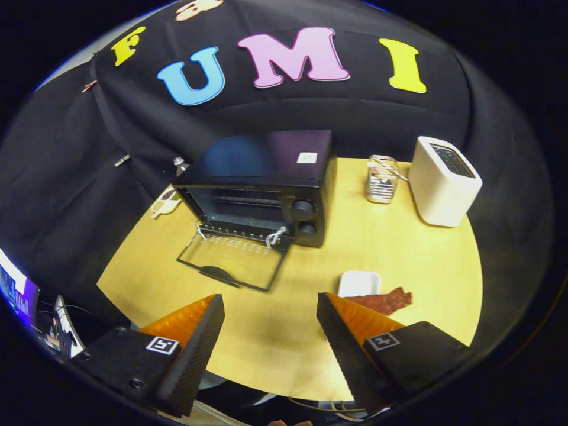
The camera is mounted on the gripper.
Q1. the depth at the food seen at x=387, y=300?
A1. 0.238 metres

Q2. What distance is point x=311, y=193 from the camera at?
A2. 0.289 metres

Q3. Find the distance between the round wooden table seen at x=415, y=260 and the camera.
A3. 0.332 metres

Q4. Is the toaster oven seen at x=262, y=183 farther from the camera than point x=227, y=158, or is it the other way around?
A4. Point x=227, y=158

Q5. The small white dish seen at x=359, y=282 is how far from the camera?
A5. 0.318 metres

